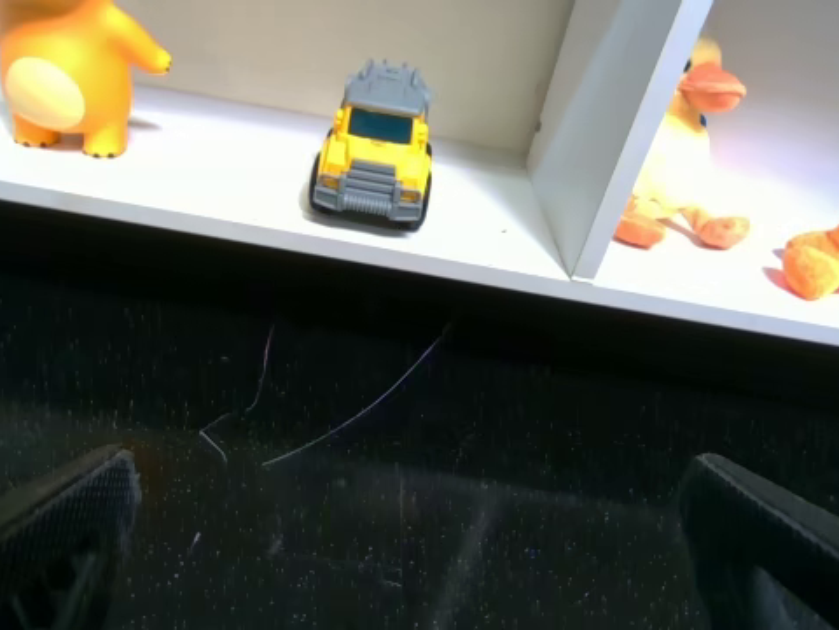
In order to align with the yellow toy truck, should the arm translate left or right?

left

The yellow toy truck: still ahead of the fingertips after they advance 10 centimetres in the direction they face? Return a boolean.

True

